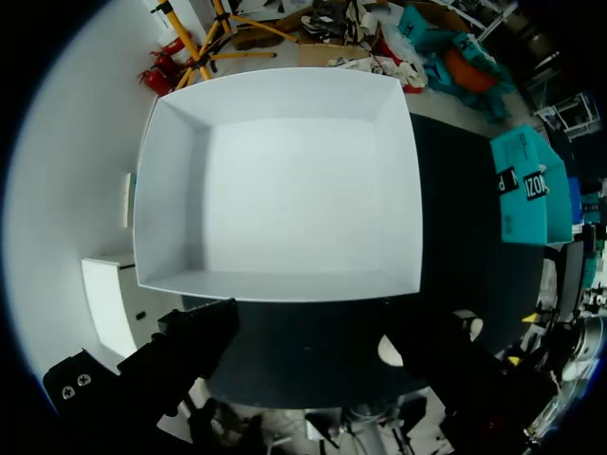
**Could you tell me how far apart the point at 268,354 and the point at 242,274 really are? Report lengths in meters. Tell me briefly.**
Roughly 0.181 metres in a straight line.

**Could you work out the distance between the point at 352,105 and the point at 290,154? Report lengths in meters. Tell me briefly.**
About 0.141 metres apart.

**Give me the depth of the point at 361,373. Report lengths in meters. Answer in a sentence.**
It's about 0.348 metres away.

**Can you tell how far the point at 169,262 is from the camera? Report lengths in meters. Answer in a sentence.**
The camera is 0.282 metres from the point at 169,262.

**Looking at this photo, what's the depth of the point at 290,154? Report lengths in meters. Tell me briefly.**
0.339 metres or so.

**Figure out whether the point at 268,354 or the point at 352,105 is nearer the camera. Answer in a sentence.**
The closer one is the point at 352,105.

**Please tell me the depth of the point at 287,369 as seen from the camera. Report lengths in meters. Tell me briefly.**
0.347 metres or so.

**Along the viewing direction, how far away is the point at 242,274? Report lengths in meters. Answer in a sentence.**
It's about 0.324 metres away.

